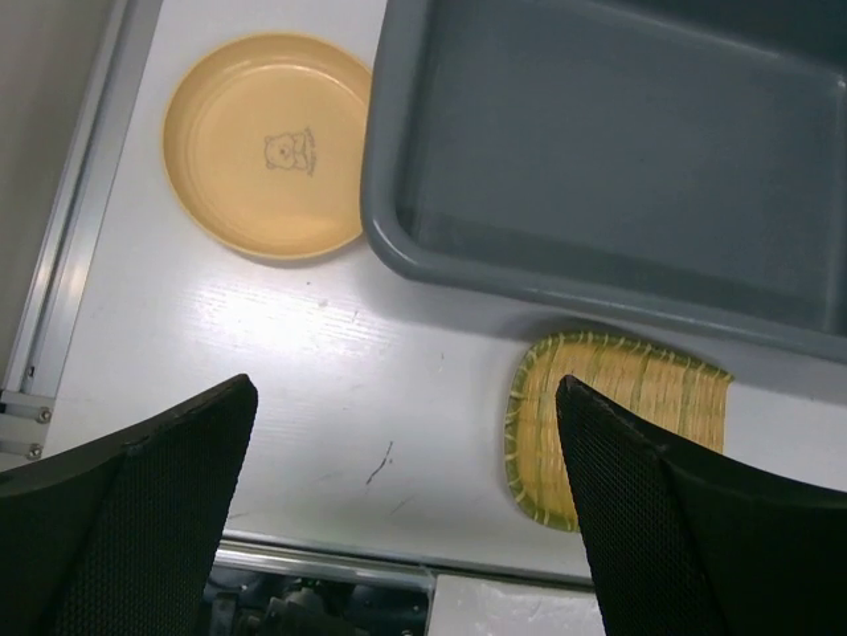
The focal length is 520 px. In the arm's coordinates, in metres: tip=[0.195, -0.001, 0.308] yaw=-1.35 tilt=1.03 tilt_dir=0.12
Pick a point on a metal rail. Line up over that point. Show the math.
Metal rail: at (66, 252)
Going straight down, the gripper lands at: (359, 391)
Error right in the image ≈ -0.240 m
Error up in the image ≈ 0.108 m
Image right, in the arm's axes = (cos(yaw), sin(yaw)) = (cos(-1.35), sin(-1.35)) = (0.219, -0.976)
Image up, in the arm's axes = (-sin(yaw), cos(yaw)) = (0.976, 0.219)
Move = error right × image right + error up × image up = -0.240 × (0.219, -0.976) + 0.108 × (0.976, 0.219) = (0.053, 0.258) m
Goal = tip + move = (0.195, -0.001) + (0.053, 0.258) = (0.248, 0.257) m
Distance to move = √(0.053² + 0.258²) = 0.263 m
Lined up to begin with (within 0.02 m)? 0.263 ≥ 0.02, so no
